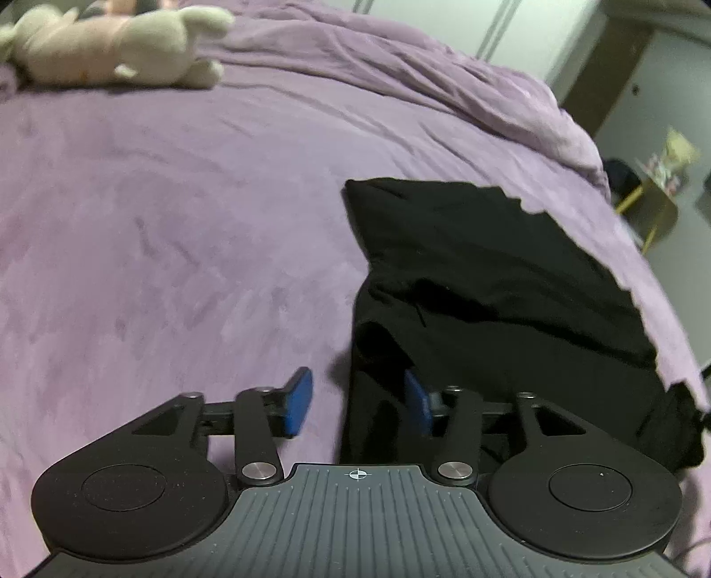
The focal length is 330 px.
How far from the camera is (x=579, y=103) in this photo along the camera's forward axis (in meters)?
2.584

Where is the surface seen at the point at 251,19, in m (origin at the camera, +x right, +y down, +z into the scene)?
(-0.258, -0.681, 0.579)

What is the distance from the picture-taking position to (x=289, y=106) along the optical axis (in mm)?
447

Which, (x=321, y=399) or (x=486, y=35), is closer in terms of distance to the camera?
(x=321, y=399)

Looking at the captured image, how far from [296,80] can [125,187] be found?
0.467 meters

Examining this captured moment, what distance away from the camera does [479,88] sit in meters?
0.704

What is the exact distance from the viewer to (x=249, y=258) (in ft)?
0.753

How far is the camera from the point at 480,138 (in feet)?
2.136

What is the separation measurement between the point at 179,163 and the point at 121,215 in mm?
93

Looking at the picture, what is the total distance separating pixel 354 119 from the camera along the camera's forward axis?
48.2 centimetres

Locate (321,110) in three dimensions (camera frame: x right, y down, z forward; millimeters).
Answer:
(-56, -296, 471)

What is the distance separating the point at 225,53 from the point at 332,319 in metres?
0.684

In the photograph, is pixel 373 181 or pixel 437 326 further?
pixel 373 181

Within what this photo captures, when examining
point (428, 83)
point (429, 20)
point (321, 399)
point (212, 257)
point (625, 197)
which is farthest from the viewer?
point (625, 197)

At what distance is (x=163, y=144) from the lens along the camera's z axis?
0.290 metres

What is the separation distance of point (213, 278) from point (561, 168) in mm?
998

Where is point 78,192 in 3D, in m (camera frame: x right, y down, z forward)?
(-0.250, -0.093, 0.211)

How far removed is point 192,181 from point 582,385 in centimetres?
40.5

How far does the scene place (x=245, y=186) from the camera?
0.283m

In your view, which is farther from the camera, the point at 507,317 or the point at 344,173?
the point at 344,173

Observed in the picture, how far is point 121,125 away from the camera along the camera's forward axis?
11.64 inches

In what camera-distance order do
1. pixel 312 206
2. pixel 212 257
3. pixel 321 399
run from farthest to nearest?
1. pixel 312 206
2. pixel 212 257
3. pixel 321 399

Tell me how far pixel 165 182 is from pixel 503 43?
2.193 meters
